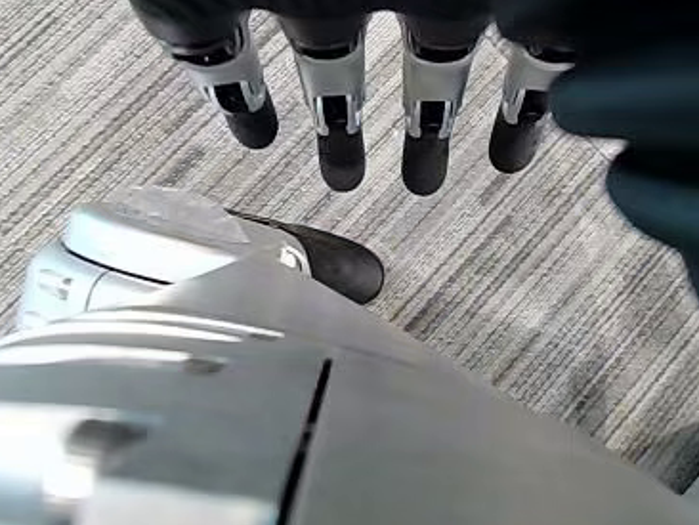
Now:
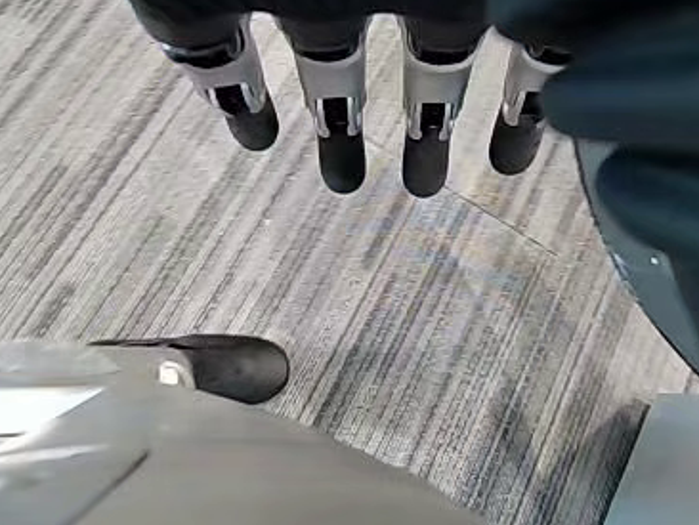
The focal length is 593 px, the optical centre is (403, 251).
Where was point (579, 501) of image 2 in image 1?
hidden
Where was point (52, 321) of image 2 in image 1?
[179, 178]
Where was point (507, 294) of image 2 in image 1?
[621, 268]
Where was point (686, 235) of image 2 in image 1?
on the gripper
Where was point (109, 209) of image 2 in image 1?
hidden
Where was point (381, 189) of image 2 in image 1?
hidden
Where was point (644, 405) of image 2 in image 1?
out of view
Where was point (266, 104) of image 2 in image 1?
on the gripper
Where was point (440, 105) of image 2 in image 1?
on the gripper
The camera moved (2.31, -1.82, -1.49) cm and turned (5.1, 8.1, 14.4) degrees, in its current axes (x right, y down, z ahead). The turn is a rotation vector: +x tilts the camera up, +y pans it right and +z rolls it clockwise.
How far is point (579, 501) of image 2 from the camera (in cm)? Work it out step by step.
Same point in image 1: hidden, so can't triangulate
Depth by eye ≈ 55.1 cm
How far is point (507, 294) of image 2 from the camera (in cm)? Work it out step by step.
Same point in image 1: (621, 268)
Lens distortion: small
Corrected for the turn = (621, 268) rotated by (-5.1, -8.1, -14.4) degrees = (535, 276)
Shift in x = 535 - 507 = 28 px
Pixels from centre = 535 - 403 = 132 px
Depth = (focal length * move right - pixels from centre * move ahead) / shift = (593 * 2.31 - 132 * (-1.49)) / 28 = (1369.83 - (-196.68)) / 28 = 1566.51 / 28 = 55.9 cm
